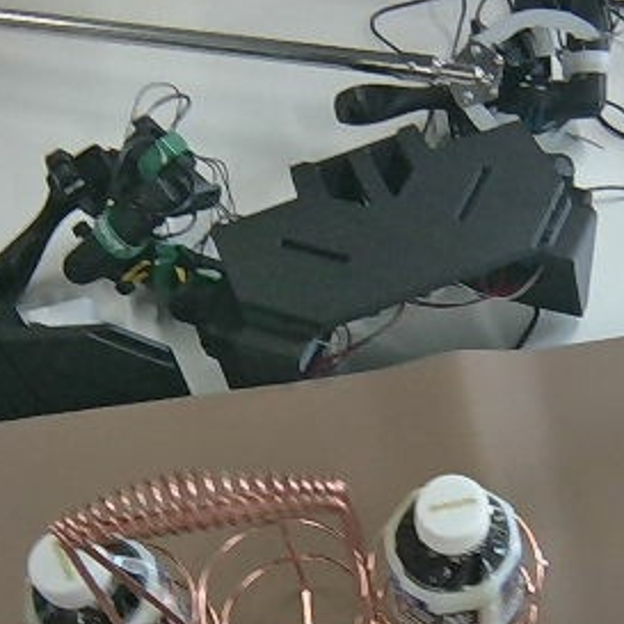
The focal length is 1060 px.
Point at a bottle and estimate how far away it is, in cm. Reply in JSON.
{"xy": [451, 540], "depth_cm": 43.9}
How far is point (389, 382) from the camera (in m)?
0.71
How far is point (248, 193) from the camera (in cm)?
92.2
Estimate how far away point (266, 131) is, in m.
0.95
